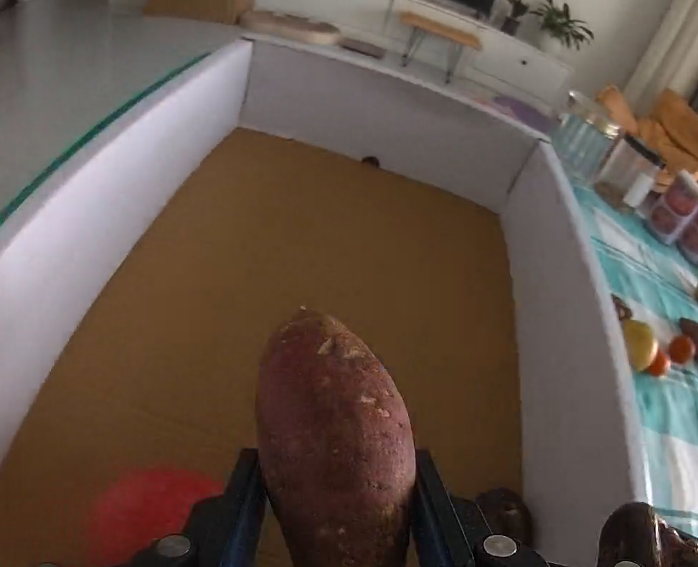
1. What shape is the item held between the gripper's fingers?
A long oval with a tapered end
2. Straight-line distance, the red fruit at (151, 504) to the sweet potato at (335, 476)? Use cm. Answer in a sentence.
It's about 9 centimetres.
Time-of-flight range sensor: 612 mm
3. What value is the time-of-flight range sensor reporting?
612 mm
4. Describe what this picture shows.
A gripper holds a reddish-brown sweet potato over a white-walled box with a brown floor, with a table of jars and produce to the right and a room behind.
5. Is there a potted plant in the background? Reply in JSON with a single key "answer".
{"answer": "yes"}
